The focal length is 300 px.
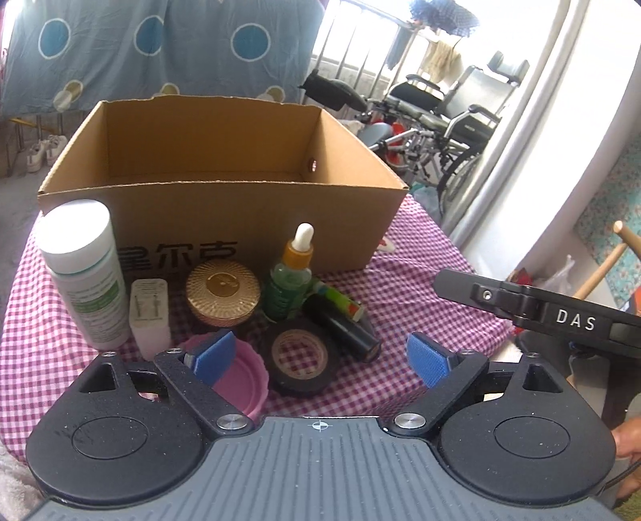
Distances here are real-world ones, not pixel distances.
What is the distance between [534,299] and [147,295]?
0.221 m

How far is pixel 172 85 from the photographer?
3.686 feet

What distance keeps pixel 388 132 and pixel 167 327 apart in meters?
1.109

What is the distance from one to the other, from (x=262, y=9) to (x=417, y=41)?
0.980 meters

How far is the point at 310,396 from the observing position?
7.91 inches

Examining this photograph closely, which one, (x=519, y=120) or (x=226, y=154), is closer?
(x=226, y=154)

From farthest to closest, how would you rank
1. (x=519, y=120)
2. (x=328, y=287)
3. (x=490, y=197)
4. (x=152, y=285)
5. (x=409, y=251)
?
(x=490, y=197)
(x=519, y=120)
(x=409, y=251)
(x=328, y=287)
(x=152, y=285)

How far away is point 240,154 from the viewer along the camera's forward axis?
0.372m

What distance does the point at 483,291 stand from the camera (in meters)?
0.131

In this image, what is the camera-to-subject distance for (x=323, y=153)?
371 mm

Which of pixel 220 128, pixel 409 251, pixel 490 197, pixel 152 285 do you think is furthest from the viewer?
pixel 490 197

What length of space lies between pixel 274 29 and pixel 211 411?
1.594 meters

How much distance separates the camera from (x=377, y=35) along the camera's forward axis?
1344mm

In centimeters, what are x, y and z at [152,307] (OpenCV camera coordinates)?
(-10.6, 2.7, 16.6)

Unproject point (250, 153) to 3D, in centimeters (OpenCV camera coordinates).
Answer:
(-9.6, -14.9, 37.8)

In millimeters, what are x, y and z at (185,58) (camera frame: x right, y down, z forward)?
(-636, -961, 1056)

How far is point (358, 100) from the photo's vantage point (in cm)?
112.6

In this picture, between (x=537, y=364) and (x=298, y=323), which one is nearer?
(x=537, y=364)

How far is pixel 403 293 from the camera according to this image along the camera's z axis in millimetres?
314

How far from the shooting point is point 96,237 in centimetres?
12.3

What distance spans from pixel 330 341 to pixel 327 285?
0.054 metres

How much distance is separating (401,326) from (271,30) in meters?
1.493

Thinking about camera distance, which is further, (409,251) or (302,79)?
(302,79)
